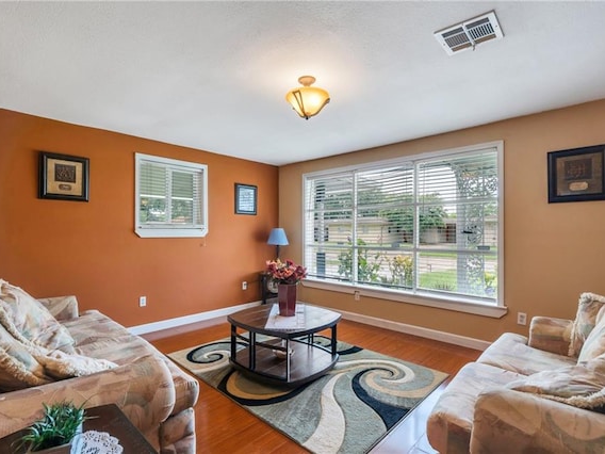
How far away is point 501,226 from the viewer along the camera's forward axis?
10.9 feet

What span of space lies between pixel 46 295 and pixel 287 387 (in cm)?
257

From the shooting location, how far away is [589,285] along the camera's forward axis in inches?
112

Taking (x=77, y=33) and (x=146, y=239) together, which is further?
(x=146, y=239)

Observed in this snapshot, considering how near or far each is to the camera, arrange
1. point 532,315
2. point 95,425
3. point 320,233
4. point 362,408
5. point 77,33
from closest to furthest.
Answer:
point 95,425, point 77,33, point 362,408, point 532,315, point 320,233

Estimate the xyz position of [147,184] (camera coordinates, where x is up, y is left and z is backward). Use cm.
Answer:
(53, 194, -390)

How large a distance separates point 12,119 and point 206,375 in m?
2.98

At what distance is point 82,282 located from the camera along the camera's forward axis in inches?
131

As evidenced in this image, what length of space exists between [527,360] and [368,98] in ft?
7.34

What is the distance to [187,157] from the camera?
168 inches

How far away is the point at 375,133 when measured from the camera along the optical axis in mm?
3715

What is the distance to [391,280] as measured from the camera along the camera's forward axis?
420cm

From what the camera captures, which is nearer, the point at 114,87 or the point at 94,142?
the point at 114,87

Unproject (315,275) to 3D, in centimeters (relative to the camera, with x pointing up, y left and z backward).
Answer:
(-78, -21, -507)

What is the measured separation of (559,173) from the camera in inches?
117

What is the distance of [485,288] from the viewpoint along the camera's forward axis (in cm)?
345

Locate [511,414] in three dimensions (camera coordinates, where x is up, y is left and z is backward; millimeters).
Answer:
(-690, -772, -1186)

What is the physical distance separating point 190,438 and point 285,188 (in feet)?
13.8

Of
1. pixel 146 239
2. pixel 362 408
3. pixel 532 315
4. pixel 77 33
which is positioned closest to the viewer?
pixel 77 33

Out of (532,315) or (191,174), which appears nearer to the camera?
(532,315)

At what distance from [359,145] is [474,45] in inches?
90.5

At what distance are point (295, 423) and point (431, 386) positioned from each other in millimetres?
1190

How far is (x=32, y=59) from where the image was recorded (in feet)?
6.73
